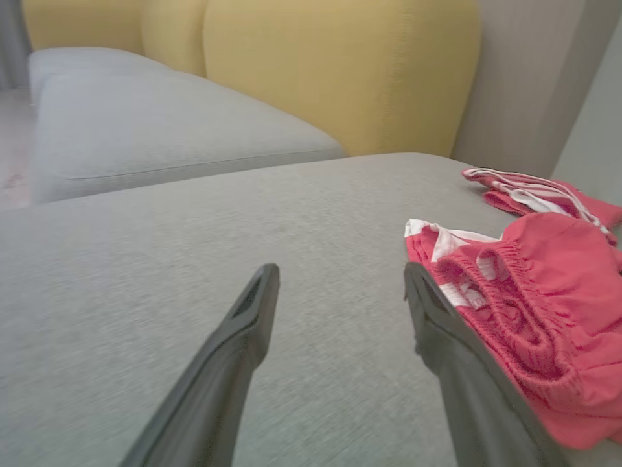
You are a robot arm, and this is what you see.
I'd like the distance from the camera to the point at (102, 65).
1.25 m

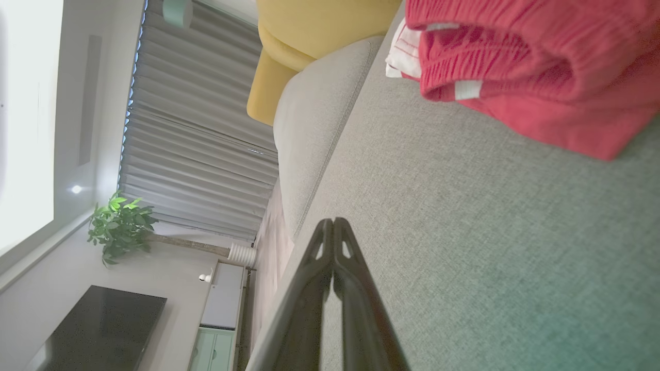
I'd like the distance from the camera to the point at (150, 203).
3.68 m

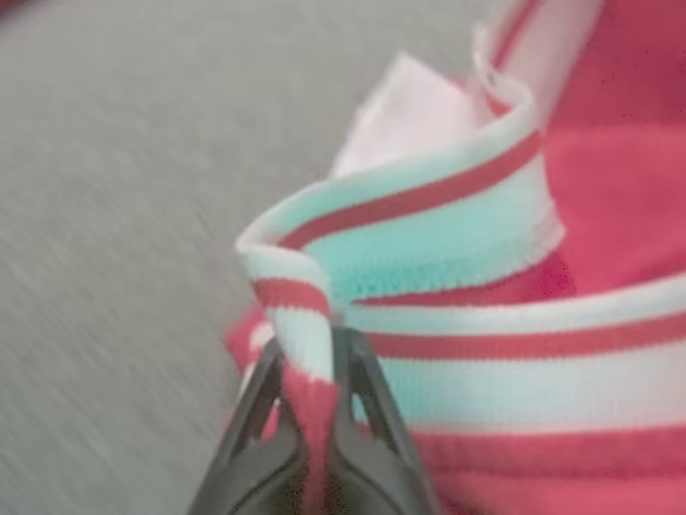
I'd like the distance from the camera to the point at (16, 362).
0.18 m

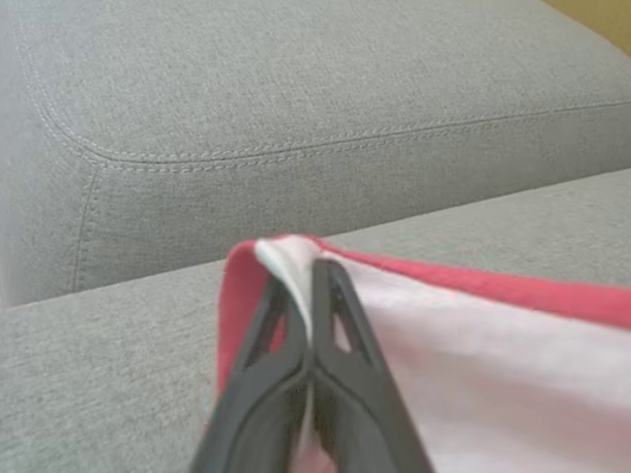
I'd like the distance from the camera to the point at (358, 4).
0.49 m

